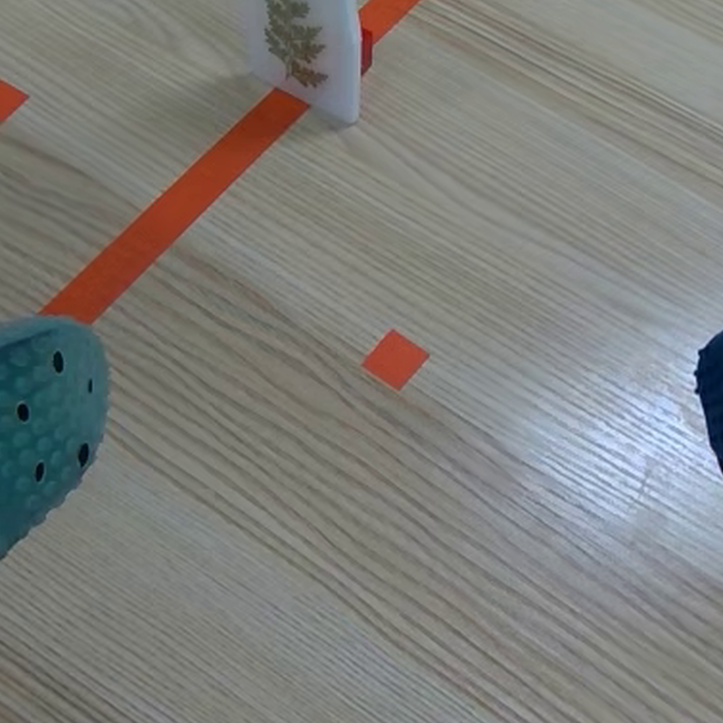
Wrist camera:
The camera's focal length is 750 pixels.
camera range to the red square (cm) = 30.3
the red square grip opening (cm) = 2.0
